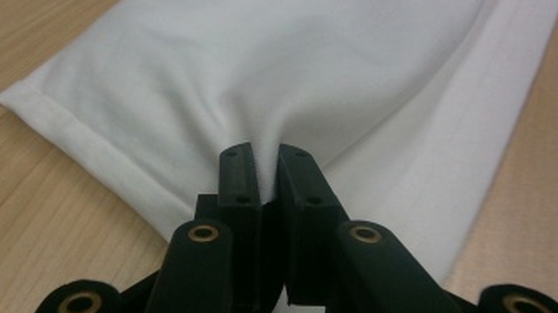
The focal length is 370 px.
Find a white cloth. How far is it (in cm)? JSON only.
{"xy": [352, 51], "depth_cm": 17.5}
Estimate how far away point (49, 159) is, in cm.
16.2
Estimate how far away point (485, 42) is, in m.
0.187
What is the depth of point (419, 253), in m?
0.122
